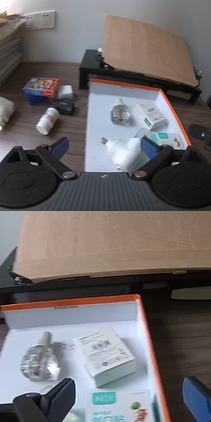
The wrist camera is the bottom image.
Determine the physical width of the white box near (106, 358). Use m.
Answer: Around 0.060 meters.
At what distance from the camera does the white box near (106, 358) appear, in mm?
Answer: Around 302 millimeters.
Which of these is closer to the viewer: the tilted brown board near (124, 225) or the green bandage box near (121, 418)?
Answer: The green bandage box.
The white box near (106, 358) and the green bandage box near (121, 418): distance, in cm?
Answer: Around 9.0 centimeters.
